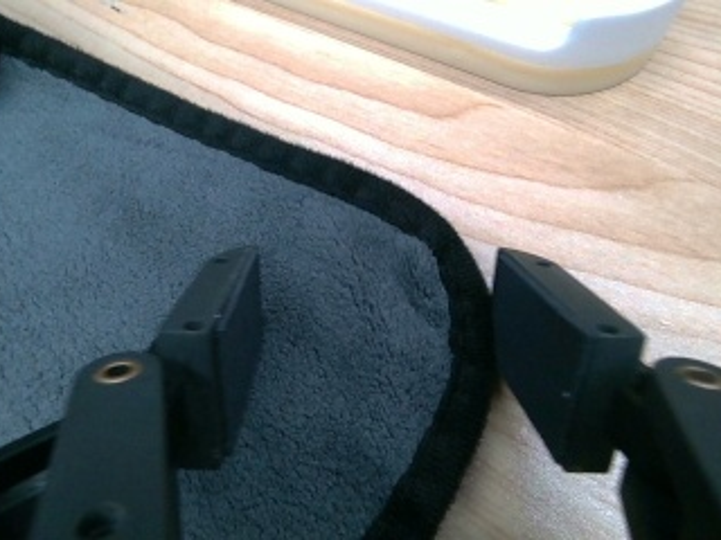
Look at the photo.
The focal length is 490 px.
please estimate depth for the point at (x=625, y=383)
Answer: 0.070 m
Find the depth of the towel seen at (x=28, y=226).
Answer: 0.109 m
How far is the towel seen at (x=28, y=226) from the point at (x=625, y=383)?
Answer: 0.124 m
